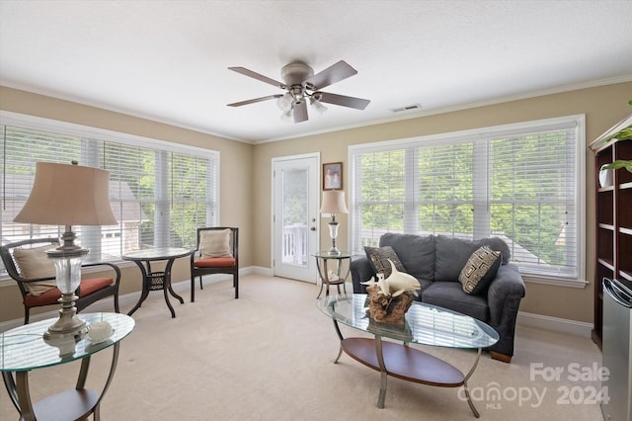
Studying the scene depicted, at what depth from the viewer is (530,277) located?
3.29 metres

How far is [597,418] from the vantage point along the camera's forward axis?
1.85 metres

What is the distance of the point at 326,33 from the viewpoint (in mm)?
2180

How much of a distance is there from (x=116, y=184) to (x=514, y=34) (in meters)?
4.47

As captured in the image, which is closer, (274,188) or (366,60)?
(366,60)

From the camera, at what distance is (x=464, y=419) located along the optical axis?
1.83 metres

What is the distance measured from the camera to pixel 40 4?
6.21ft

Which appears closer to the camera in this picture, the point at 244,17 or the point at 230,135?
the point at 244,17

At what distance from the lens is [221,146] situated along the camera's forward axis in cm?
524

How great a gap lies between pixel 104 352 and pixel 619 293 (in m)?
3.76

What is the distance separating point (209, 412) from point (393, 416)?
1.13 meters

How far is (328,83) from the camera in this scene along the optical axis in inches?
94.4

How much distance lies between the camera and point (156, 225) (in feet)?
14.3

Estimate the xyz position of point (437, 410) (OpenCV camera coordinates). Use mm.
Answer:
(765, 1254, 1905)

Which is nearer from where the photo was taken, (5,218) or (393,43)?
(393,43)

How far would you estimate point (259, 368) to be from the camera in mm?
2412

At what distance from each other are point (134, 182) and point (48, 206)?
2.90 meters

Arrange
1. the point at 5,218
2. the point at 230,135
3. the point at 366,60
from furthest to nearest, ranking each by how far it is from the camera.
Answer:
the point at 230,135 → the point at 5,218 → the point at 366,60

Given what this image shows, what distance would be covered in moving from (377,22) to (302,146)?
318cm

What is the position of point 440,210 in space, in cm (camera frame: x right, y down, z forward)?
(159, 1, 388)

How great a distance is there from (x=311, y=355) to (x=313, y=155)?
3.22m

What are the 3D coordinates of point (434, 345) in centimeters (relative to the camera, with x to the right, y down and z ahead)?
(68, 77, 174)

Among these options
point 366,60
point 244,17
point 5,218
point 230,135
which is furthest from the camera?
point 230,135
